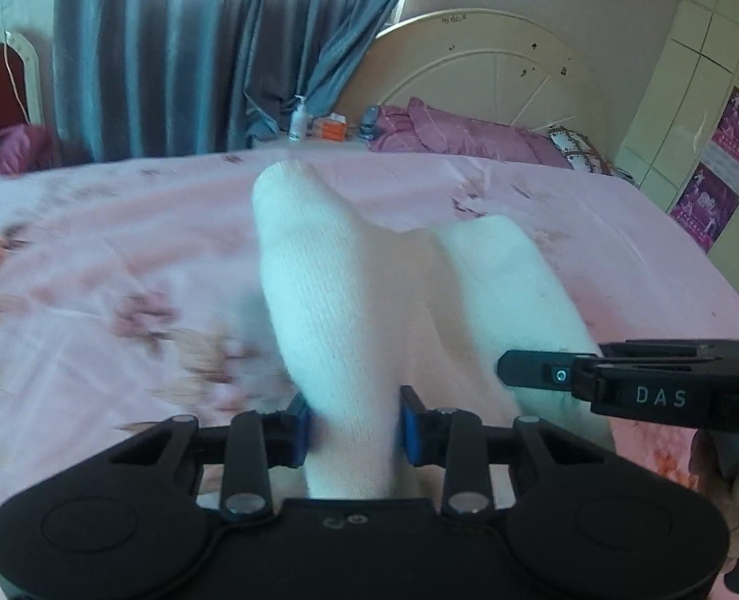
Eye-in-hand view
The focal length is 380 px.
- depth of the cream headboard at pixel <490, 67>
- 144 centimeters
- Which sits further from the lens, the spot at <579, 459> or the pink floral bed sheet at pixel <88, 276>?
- The pink floral bed sheet at pixel <88, 276>
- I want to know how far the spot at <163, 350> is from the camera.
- 24 centimeters
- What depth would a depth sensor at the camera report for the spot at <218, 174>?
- 38 centimeters
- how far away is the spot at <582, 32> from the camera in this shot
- 137 centimeters
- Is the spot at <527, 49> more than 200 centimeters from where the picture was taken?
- No
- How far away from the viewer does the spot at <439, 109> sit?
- 156 centimeters
